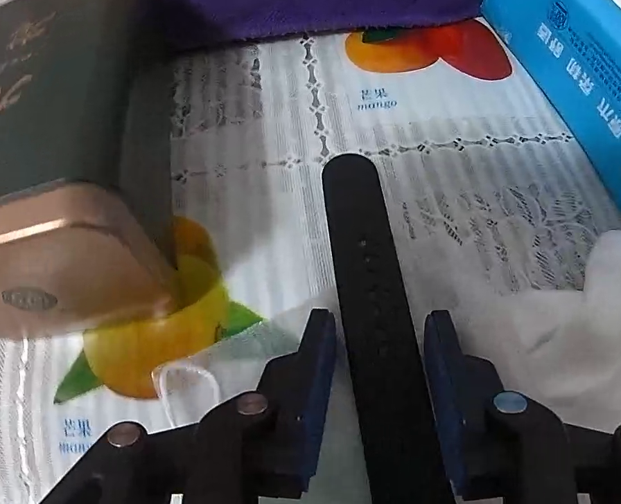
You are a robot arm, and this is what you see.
Distance of the surface at (605,274) relative to the surface at (352,148), in mm? Return JSON. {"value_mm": 106}
Distance of the surface at (167,377) relative to the surface at (432,354), in mm? Return JSON. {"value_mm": 80}
Distance of the surface at (254,235) relative to the surface at (93,395), in mm? Return JSON. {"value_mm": 79}
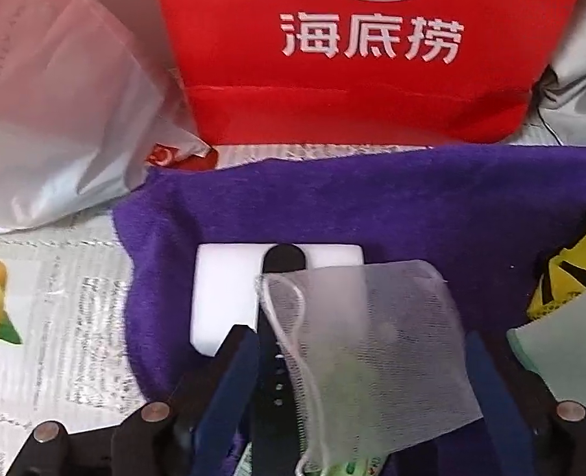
Distance of the surface at (34,307) relative to the surface at (488,90), in mm? Return JSON. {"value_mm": 317}
Distance of the surface at (324,465) relative to the surface at (315,209), in mm? Return JSON. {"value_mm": 137}
Distance of the surface at (227,324) relative to the surface at (388,227), in mm? Return JSON. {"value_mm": 110}
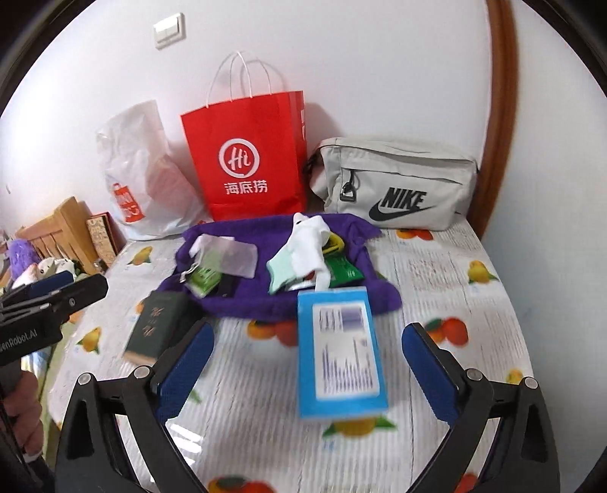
Distance of the surface at (358,69) relative to the surface at (280,204), in mm? Return JSON. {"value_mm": 355}
Distance of the surface at (154,390) relative to the surface at (248,455), in mm? Return JSON. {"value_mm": 229}
Distance of the surface at (480,128) relative to the surface at (402,398), in mm? Return JSON. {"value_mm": 635}
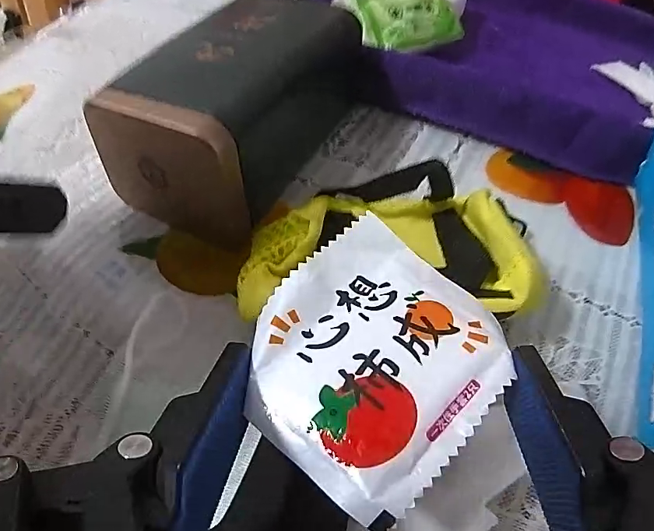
Distance of the surface at (534,241) relative to the surface at (309,167), in mm? Return JSON. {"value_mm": 114}
Distance of the surface at (195,452) relative to the surface at (559,71), in mm? Return JSON. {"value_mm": 324}
Distance of the surface at (69,204) relative to the surface at (34,202), in mm? Return JSON. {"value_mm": 97}
